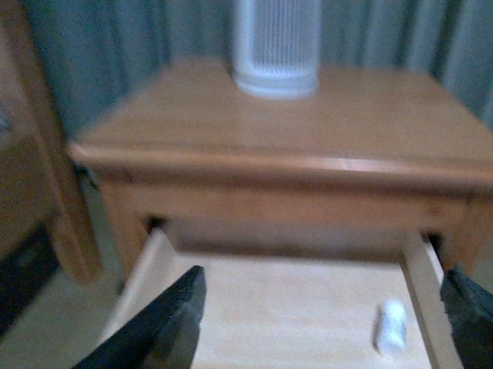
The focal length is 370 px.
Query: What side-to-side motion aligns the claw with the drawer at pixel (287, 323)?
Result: About 1.0 centimeters left.
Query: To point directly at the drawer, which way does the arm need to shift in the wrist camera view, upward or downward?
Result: Down from the camera's view.
